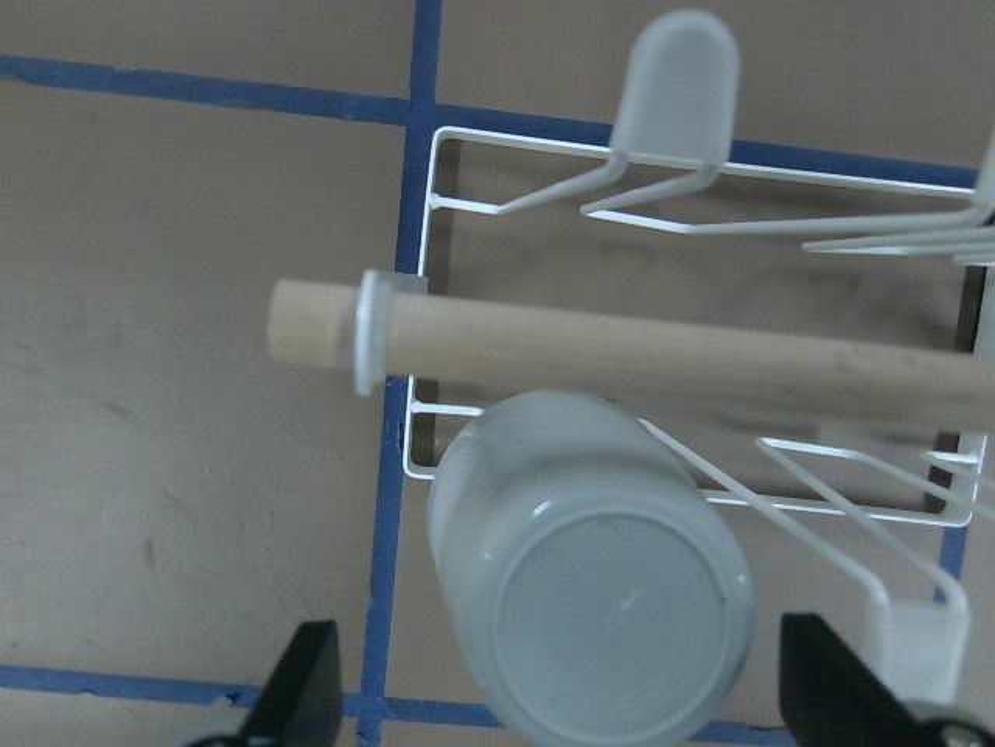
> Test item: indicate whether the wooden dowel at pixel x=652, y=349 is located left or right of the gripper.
Right for the wooden dowel at pixel x=652, y=349.
